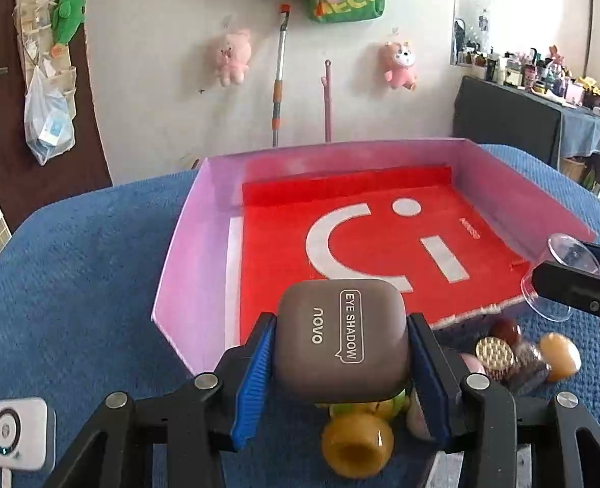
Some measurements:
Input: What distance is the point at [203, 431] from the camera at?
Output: The distance from the camera to the point at [203, 431] is 0.061 meters.
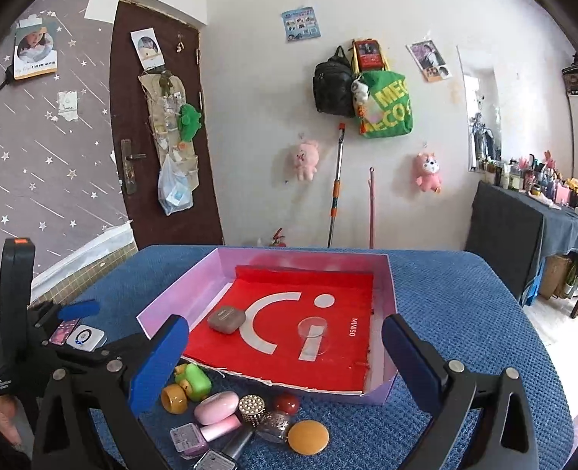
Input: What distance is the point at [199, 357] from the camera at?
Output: The distance from the camera to the point at [199, 357] is 0.271 meters.
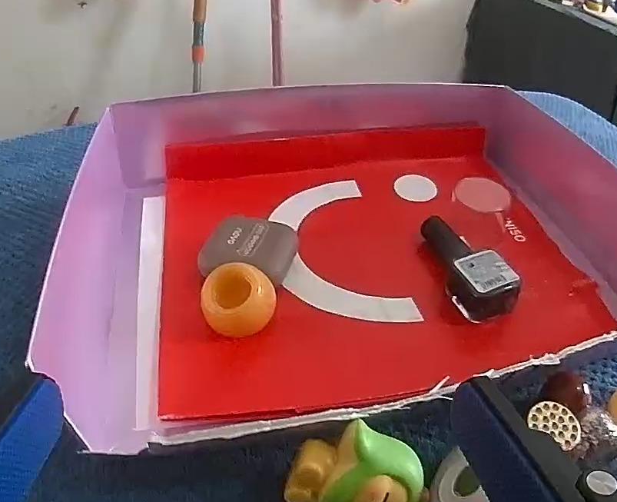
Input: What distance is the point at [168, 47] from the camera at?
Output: The distance from the camera to the point at [168, 47] is 1.257 meters.
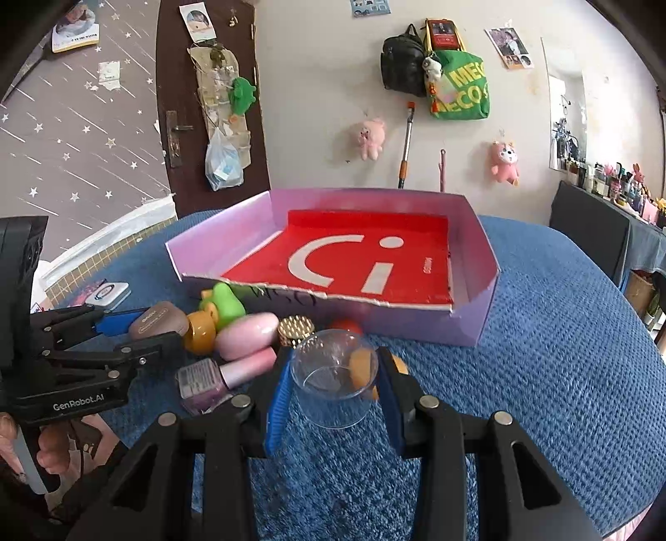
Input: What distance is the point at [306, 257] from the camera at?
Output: The distance from the camera to the point at [306, 257] is 0.326 meters.
